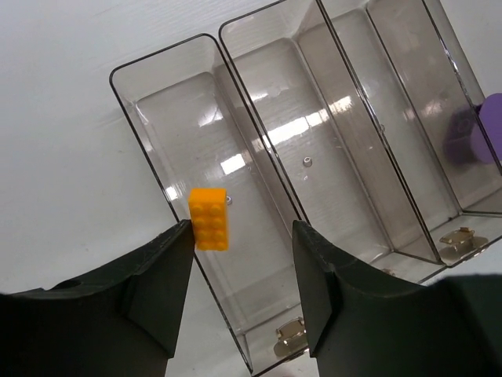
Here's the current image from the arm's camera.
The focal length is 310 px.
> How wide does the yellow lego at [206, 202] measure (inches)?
0.7 inches
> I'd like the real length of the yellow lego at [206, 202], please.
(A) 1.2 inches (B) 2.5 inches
A
